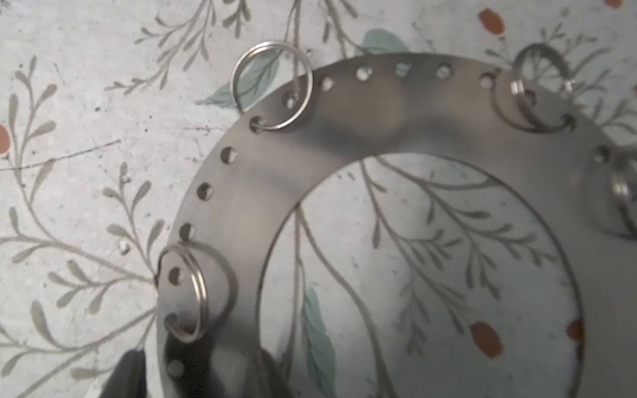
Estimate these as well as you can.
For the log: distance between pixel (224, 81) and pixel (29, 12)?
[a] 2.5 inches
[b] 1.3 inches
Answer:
a
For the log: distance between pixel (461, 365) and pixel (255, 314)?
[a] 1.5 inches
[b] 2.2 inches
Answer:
b
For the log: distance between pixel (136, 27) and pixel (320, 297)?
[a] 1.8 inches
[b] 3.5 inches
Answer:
b
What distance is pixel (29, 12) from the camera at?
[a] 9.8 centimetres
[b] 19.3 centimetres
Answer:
a
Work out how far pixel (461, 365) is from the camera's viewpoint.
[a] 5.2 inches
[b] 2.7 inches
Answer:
a
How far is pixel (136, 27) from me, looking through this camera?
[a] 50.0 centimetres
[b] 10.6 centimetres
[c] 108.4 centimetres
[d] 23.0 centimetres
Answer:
b
